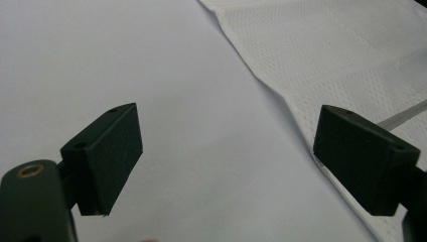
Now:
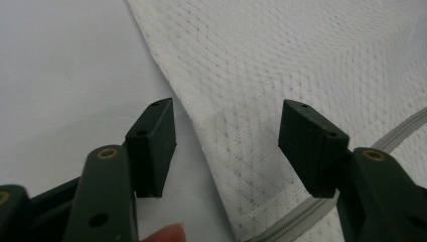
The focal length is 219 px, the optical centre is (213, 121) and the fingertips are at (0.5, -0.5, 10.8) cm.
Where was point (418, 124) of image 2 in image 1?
[416, 113]
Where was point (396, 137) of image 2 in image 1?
[400, 118]
